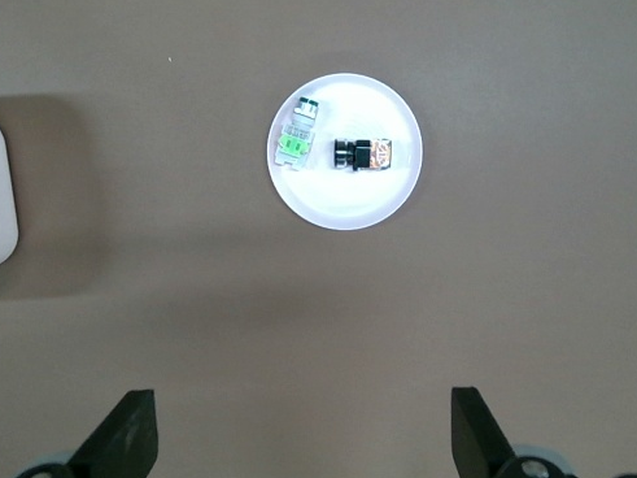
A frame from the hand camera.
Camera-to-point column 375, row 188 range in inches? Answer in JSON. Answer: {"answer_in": 23.8}
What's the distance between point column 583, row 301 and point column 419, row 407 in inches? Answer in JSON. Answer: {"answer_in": 9.6}
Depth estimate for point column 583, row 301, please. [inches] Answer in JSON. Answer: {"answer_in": 24.1}
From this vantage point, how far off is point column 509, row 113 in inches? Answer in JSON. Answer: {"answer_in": 22.9}
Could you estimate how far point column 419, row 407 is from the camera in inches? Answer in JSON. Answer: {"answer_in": 25.7}
